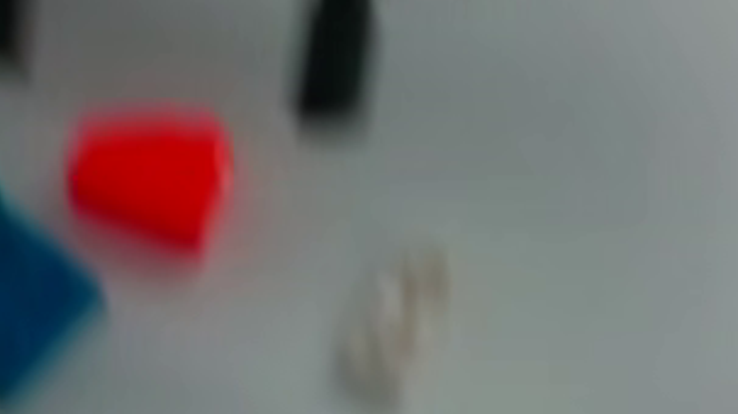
Q: To move the red block at <149, 171> closer to the middle of the picture, which way would it have to go, left or right?
a. left b. right
A: b
Q: Suppose a half-photo thumbnail must include the red block at <149, 171>. Which half, right or left, should it show?
a. right b. left
A: b
